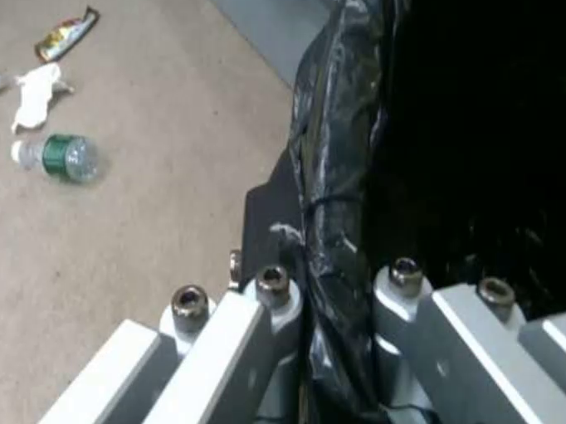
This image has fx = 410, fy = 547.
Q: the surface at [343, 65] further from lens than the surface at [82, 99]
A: nope
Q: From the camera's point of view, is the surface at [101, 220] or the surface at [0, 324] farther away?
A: the surface at [101, 220]
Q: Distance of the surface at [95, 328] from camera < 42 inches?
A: yep
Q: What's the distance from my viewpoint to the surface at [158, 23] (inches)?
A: 39 inches
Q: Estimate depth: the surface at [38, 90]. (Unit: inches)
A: 33 inches
